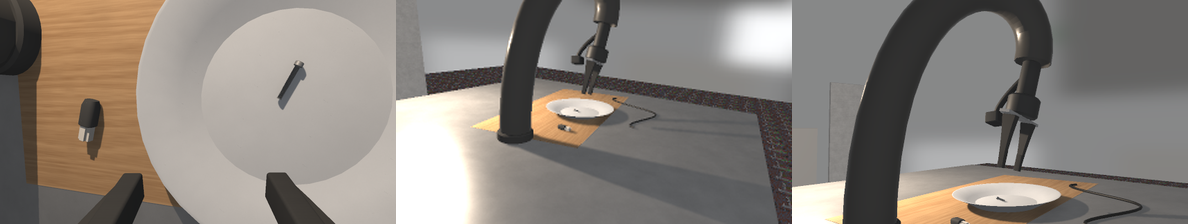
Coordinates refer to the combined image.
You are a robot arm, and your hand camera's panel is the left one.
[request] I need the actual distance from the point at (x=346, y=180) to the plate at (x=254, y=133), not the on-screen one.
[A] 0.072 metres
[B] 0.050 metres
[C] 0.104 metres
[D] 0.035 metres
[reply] A
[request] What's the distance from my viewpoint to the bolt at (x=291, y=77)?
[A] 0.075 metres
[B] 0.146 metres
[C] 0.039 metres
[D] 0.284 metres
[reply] B
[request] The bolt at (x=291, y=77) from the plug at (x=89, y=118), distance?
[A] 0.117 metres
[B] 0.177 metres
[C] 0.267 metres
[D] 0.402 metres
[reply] B
